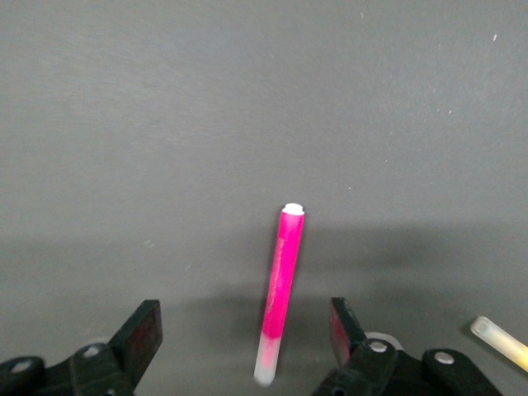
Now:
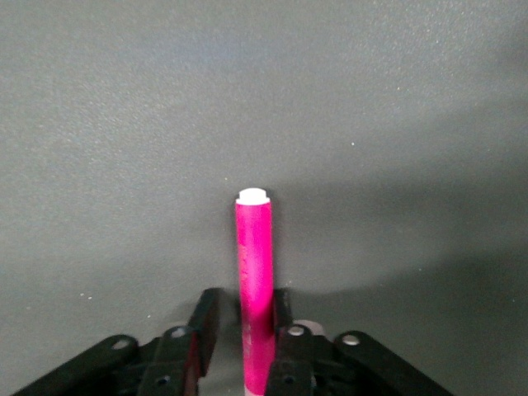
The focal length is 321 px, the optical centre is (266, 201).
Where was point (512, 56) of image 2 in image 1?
[459, 160]
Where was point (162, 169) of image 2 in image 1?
[225, 173]
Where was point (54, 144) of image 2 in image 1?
[159, 139]
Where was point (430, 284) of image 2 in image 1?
[377, 291]
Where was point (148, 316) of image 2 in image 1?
[188, 267]
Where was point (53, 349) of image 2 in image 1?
[116, 274]
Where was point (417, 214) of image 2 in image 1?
[380, 243]
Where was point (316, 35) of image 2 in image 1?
[344, 116]
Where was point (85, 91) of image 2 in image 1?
[189, 112]
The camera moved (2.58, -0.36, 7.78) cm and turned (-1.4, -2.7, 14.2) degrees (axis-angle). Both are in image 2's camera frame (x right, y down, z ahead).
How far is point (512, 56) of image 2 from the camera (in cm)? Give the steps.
Match in image 1: (459, 160)
Lens distortion: small
Without the rotation = (459, 160) rotated by (1.4, 2.7, -14.2) degrees = (463, 101)
Shift in x = 463 − 512 = -49 px
Pixels from centre = 463 − 266 = 197 px
Depth = (focal length × move right − pixels from centre × move ahead) ÷ shift = (321 × 2.58 − 197 × 7.78) ÷ (-49) = (828.18 − 1532.66) ÷ (-49) = -704.48 ÷ (-49) = 14.4 cm
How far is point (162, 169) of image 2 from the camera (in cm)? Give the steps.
Match in image 1: (225, 173)
Lens distortion: small
Without the rotation = (225, 173) rotated by (1.4, 2.7, -14.2) degrees = (234, 174)
Shift in x = 234 − 162 = 72 px
Pixels from centre = 234 − 266 = -32 px
Depth = (focal length × move right − pixels from centre × move ahead) ÷ shift = (321 × 2.58 − (-32) × 7.78) ÷ 72 = (828.18 − (-248.96)) ÷ 72 = 1077.14 ÷ 72 = 15.0 cm
